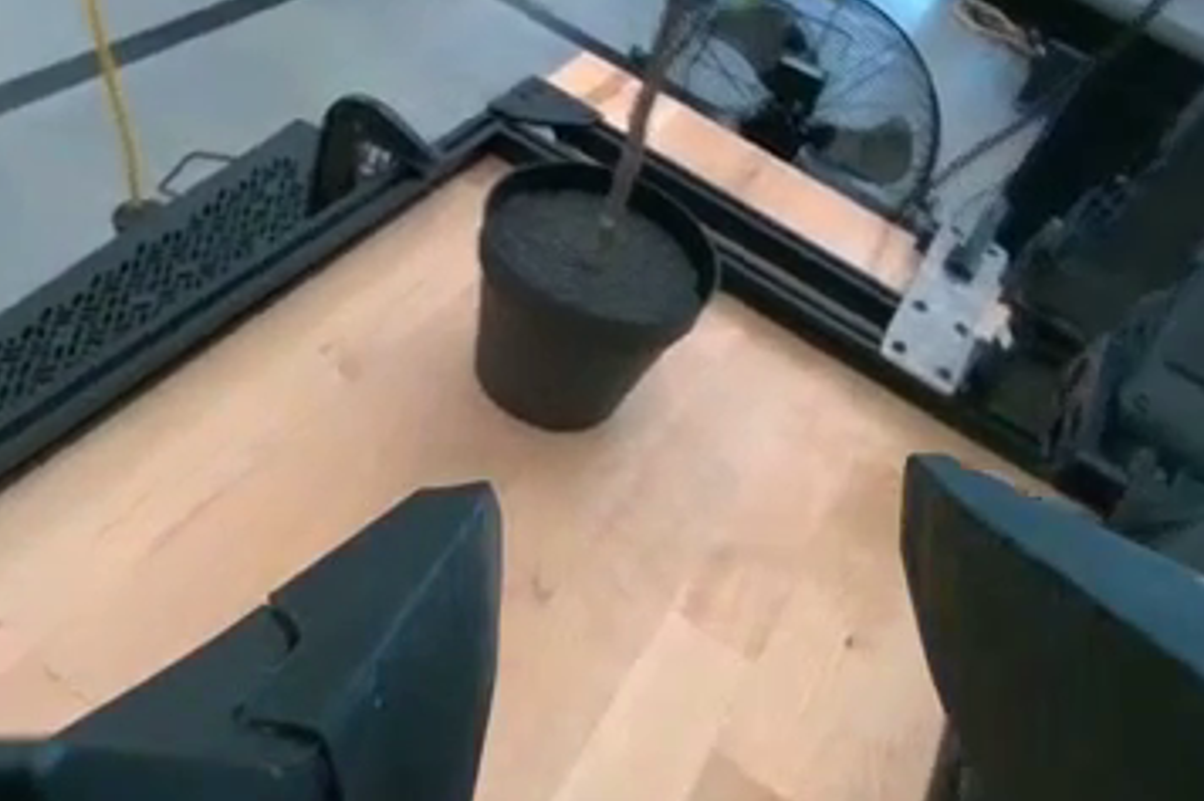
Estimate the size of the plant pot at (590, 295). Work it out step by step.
Real size ≈ 13.5 cm
Edge pixels: (593, 425), (601, 168)
Size in pixels = √((601 - 593)² + (425 - 168)²) = 257 px
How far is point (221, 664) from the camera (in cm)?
6.7
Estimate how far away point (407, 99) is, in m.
2.188
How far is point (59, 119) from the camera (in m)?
1.833
